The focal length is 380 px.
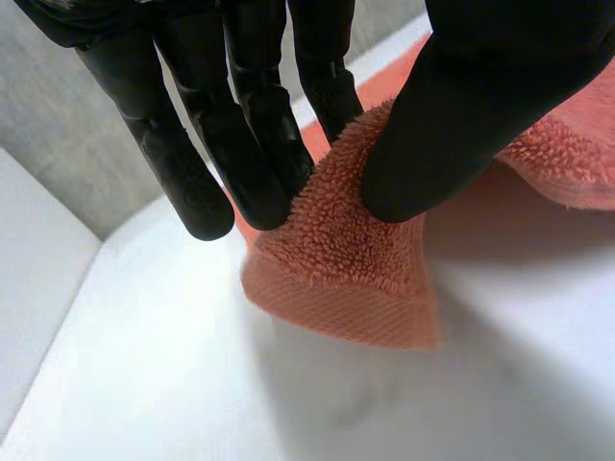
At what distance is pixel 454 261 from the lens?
16.8 cm

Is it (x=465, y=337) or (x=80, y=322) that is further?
(x=80, y=322)

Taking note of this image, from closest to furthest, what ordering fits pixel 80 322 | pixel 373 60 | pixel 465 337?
pixel 465 337, pixel 80 322, pixel 373 60

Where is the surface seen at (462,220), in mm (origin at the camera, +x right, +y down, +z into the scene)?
(76, -7, 186)

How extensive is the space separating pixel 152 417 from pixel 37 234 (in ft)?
1.351

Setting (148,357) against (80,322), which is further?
(80,322)

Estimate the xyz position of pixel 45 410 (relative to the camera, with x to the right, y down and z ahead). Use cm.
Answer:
(-19.9, 13.4, 28.3)

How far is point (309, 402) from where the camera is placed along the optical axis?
0.152 meters

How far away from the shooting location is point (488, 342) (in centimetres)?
13.0

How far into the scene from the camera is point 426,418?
0.122 metres

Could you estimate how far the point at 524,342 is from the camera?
124 mm

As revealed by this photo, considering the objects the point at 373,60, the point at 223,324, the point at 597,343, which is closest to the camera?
the point at 597,343

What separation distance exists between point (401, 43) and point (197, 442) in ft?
1.886

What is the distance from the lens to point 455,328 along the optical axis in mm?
141

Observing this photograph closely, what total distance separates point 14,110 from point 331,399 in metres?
0.645

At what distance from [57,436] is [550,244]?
30.7 cm

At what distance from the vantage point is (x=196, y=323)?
10.02 inches

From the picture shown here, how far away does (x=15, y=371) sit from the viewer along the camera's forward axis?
0.337 meters

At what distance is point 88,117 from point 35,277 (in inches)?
10.68

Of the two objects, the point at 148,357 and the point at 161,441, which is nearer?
the point at 161,441

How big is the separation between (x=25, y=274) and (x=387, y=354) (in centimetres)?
45.1

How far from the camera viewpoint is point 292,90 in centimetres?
64.4

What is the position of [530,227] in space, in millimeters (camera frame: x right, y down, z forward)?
(95, -3, 160)
